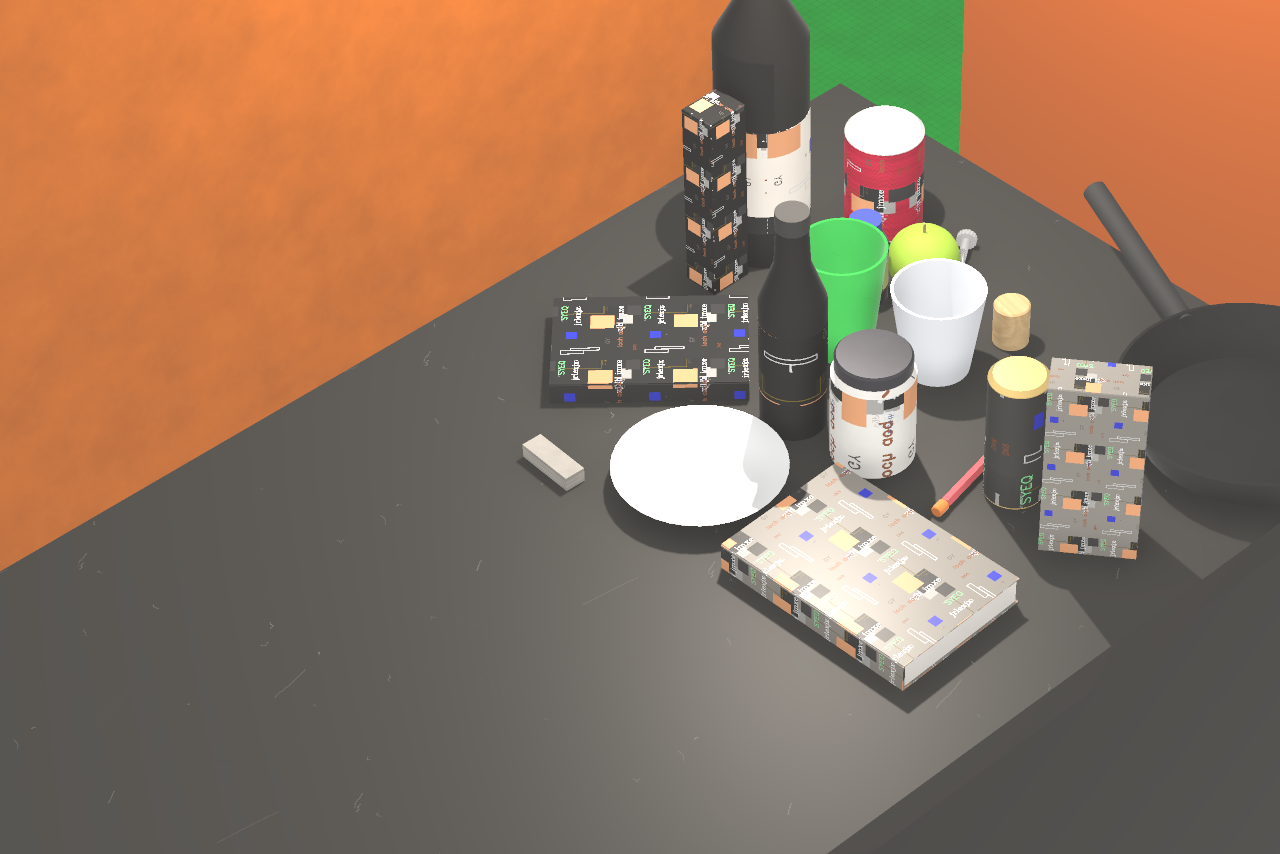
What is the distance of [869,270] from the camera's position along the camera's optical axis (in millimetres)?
2976

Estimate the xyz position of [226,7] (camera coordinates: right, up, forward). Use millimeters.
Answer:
(-358, 363, 2956)

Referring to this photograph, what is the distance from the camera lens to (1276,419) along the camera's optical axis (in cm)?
297.5

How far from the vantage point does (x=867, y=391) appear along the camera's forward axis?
2874mm

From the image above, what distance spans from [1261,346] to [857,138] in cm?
41.2

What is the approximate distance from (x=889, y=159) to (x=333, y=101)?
509 mm

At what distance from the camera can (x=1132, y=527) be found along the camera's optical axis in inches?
111.51

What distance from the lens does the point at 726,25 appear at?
301.6cm

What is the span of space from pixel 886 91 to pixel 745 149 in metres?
1.68

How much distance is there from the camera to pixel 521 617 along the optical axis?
283.1 centimetres

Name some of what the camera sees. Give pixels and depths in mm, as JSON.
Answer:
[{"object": "box", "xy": [1094, 457], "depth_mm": 2788}]

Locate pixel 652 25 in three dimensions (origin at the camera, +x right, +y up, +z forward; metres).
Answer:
(0.012, 0.396, 3.362)

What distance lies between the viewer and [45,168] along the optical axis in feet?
9.53

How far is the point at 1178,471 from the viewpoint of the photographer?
2.89 metres

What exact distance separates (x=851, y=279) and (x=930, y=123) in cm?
171.0

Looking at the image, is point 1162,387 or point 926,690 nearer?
point 926,690

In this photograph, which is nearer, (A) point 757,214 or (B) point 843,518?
(B) point 843,518

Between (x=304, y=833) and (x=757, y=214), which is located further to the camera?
(x=757, y=214)
